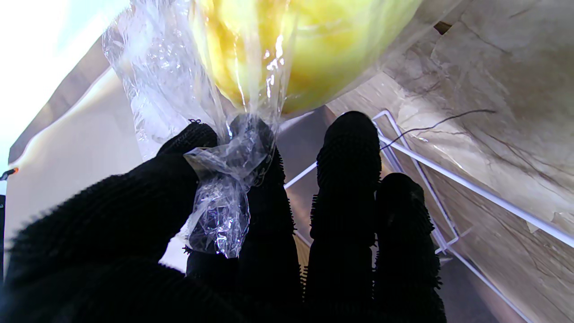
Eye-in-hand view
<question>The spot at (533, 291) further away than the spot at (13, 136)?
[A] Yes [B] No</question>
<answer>[B] No</answer>
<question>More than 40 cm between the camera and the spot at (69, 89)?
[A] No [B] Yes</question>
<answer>[B] Yes</answer>
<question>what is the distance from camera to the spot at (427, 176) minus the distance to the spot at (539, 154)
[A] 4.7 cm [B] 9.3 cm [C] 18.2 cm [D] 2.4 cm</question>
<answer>[C] 18.2 cm</answer>
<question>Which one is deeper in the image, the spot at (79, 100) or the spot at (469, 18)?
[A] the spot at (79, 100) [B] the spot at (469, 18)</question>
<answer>[A] the spot at (79, 100)</answer>
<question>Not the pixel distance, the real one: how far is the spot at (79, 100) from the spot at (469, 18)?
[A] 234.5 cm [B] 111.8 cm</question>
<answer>[B] 111.8 cm</answer>
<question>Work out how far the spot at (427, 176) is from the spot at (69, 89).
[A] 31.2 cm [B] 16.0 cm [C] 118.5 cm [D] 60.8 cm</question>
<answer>[C] 118.5 cm</answer>
